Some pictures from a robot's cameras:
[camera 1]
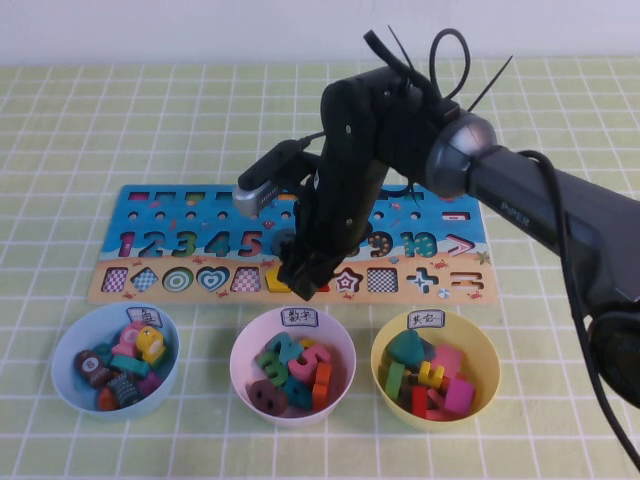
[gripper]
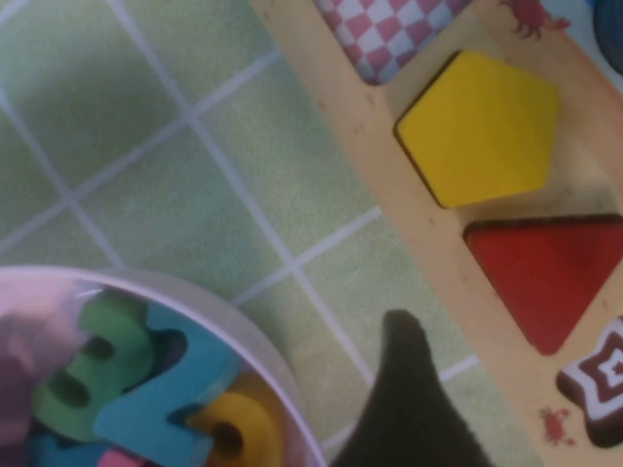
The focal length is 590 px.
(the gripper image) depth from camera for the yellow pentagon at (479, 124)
144 millimetres.
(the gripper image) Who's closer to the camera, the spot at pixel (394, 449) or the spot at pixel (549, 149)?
The spot at pixel (394, 449).
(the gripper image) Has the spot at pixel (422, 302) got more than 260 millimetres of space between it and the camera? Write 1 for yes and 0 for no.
0
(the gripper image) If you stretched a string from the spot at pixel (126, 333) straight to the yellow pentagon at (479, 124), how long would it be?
104 millimetres.
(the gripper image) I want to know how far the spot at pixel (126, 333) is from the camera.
154 millimetres.
